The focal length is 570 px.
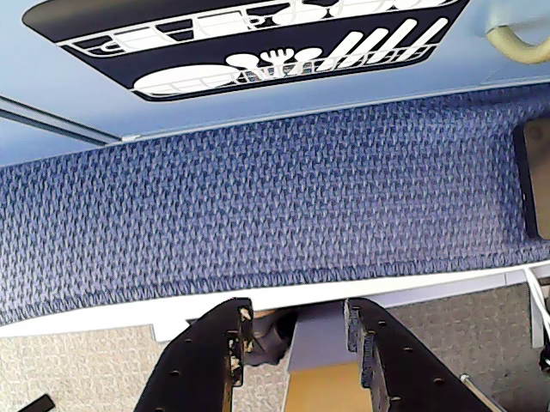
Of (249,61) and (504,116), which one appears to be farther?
(504,116)

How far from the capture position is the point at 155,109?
0.212 meters

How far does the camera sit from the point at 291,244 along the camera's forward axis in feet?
0.848

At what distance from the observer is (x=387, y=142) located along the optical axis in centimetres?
25.1

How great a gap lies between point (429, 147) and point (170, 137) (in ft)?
0.382

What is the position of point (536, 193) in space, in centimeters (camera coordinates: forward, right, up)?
(24.2, 10.6, 0.4)

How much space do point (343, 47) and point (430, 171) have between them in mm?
99

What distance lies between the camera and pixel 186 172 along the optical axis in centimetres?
25.5

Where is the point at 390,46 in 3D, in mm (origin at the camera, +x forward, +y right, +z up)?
(176, 30, 49)

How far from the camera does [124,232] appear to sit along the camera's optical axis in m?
0.259

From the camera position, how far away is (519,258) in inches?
10.14

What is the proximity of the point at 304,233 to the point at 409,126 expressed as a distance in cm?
6.7

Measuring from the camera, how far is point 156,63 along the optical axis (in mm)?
164

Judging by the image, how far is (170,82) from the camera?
7.20 inches

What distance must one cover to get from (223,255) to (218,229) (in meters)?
0.012

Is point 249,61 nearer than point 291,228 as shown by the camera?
Yes

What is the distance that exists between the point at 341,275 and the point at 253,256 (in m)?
0.042

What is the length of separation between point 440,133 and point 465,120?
0.012m

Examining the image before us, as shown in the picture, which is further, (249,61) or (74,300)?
(74,300)

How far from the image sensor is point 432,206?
10.03 inches

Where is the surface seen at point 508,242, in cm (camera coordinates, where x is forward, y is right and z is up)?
(25.6, 9.9, -1.8)
